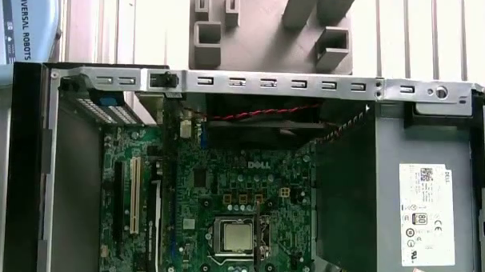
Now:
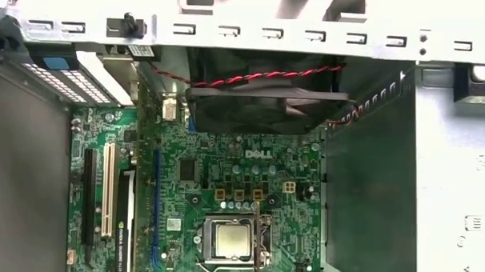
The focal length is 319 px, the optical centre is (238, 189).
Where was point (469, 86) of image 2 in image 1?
[413, 118]
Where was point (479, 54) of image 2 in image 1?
[420, 95]
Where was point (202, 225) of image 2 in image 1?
[212, 224]
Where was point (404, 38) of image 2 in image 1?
[364, 84]
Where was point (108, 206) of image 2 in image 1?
[135, 209]
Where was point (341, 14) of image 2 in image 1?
[326, 49]
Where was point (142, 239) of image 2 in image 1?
[165, 235]
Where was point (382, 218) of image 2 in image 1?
[355, 216]
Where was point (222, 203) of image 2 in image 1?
[229, 206]
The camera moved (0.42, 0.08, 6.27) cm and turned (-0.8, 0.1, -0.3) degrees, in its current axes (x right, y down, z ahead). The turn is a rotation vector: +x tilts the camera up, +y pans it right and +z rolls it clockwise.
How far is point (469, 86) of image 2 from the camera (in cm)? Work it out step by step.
In image 1: (413, 118)
Lens distortion: small
With the camera's turn undone = (413, 118) rotated by (0.8, -0.1, 0.3) degrees = (413, 114)
Parallax in x = 413 - 469 = -56 px
Pixels from centre = 413 - 238 = 175 px
Depth = (focal length × move right - pixels from centre × move ahead) / parallax = (319 × 0.42 - 175 × 6.27) / (-56) = (133.98 - 1097.25) / (-56) = -963.27 / (-56) = 17.2 cm
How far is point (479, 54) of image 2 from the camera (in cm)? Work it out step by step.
In image 1: (420, 95)
Lens distortion: small
With the camera's turn undone = (420, 95) rotated by (0.8, -0.1, 0.3) degrees = (421, 91)
Parallax in x = 421 - 479 = -58 px
Pixels from centre = 421 - 238 = 183 px
Depth = (focal length × move right - pixels from centre × move ahead) / parallax = (319 × 0.42 - 183 × 6.27) / (-58) = (133.98 - 1147.41) / (-58) = -1013.43 / (-58) = 17.5 cm
